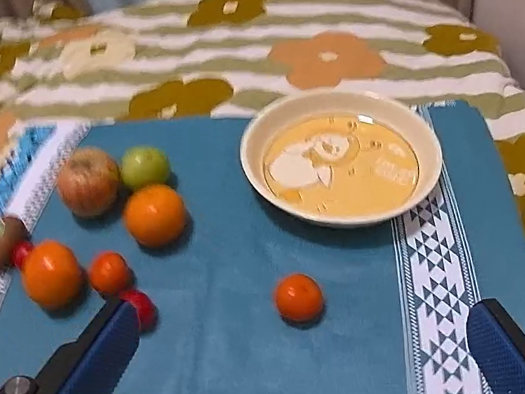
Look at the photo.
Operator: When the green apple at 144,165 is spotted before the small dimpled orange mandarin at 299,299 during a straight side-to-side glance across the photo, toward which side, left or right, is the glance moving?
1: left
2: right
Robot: 2: right
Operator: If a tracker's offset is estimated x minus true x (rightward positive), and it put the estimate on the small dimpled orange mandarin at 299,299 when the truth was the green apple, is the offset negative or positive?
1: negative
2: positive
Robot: 2: positive
